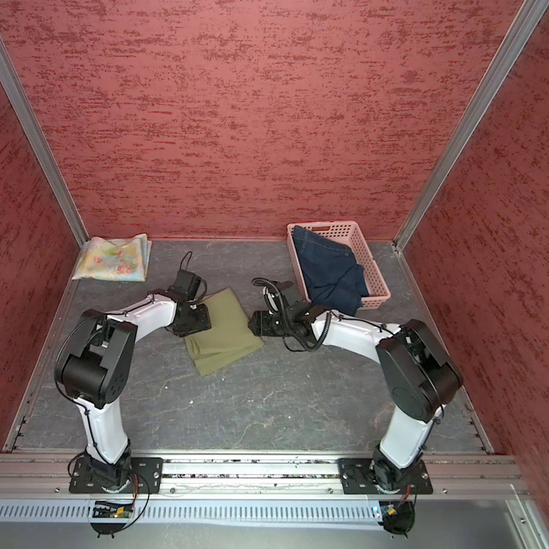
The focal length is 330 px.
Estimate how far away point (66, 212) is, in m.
1.147
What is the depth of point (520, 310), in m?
0.766
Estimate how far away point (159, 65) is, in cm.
80.8
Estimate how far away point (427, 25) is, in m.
0.754
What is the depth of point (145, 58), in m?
0.795
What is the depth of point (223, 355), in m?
0.934
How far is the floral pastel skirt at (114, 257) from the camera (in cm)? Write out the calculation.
True size ≈ 23.9 cm
Endpoints: (78, 257), (150, 257)
Apparent size = 150 - 78 = 72 px
Distance from the camera = focal length * true size / apparent size = 330 * 23.9 / 72 = 109.5 cm
